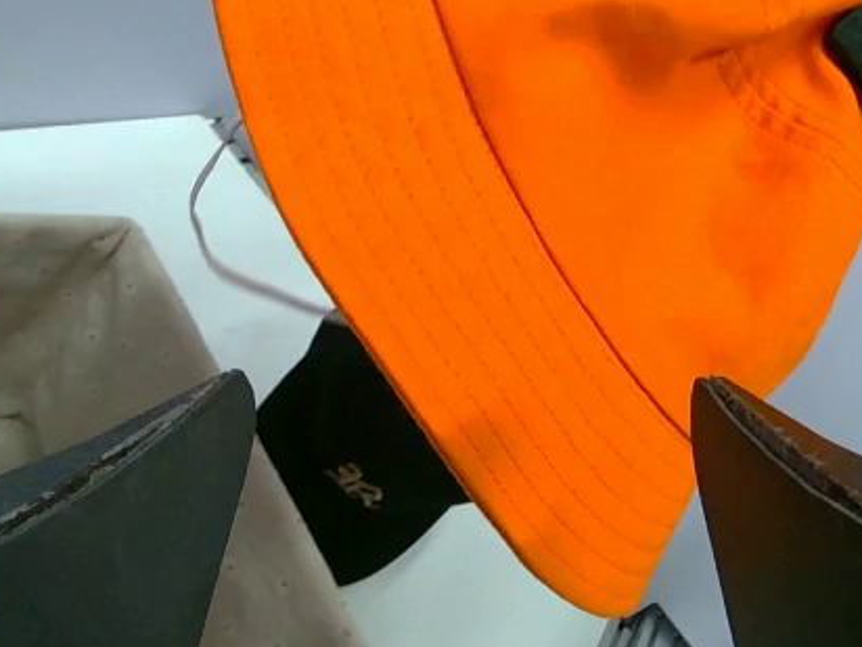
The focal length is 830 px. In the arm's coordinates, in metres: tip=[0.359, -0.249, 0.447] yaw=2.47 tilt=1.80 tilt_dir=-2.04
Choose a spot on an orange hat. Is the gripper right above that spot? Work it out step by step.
Orange hat: pixel (570, 149)
Going straight down, the gripper lands: below the image
Gap right in the image ≈ 0.003 m
Gap up in the image ≈ 0.066 m
Image right, in the arm's axes = (cos(yaw), sin(yaw)) = (cos(2.47), sin(2.47)) = (-0.783, 0.622)
Image up, in the arm's axes = (-sin(yaw), cos(yaw)) = (-0.622, -0.783)
Move = gap right · image right + gap up · image up = 0.003 · (-0.783, 0.622) + 0.066 · (-0.622, -0.783) = (-0.043, -0.050) m
Goal = tip + move = (0.359, -0.249) + (-0.043, -0.050) = (0.316, -0.299) m
Distance to move = √((-0.043)² + (-0.050)²) = 0.066 m
Lined up (within 0.02 m)? 0.066 ≥ 0.02, so no
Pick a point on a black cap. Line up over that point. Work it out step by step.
Black cap: pixel (360, 467)
Going straight down, the gripper lands: below the image
Gap right in the image ≈ 0.131 m
Gap up in the image ≈ 0.288 m
Image right, in the arm's axes = (cos(yaw), sin(yaw)) = (cos(2.47), sin(2.47)) = (-0.783, 0.622)
Image up, in the arm's axes = (-sin(yaw), cos(yaw)) = (-0.622, -0.783)
Move = gap right · image right + gap up · image up = 0.131 · (-0.783, 0.622) + 0.288 · (-0.622, -0.783) = (-0.282, -0.144) m
Goal = tip + move = (0.359, -0.249) + (-0.282, -0.144) = (0.077, -0.393) m
Distance to move = √((-0.282)² + (-0.144)²) = 0.317 m
Lined up before moving (within 0.02 m)? 0.317 ≥ 0.02, so no
